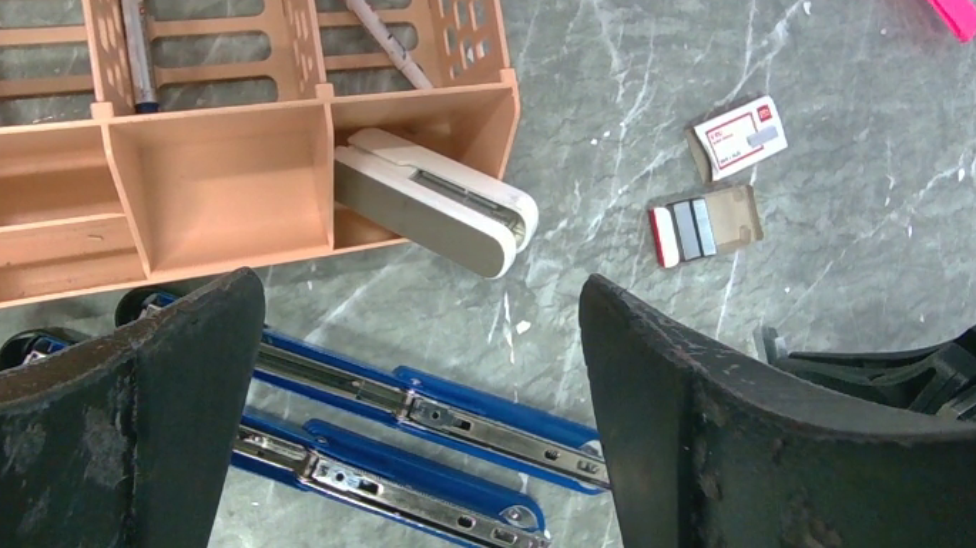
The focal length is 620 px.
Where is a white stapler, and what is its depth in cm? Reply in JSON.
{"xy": [443, 205], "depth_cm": 27.5}
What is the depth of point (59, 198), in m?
0.282
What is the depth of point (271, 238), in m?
0.289
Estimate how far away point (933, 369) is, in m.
0.292
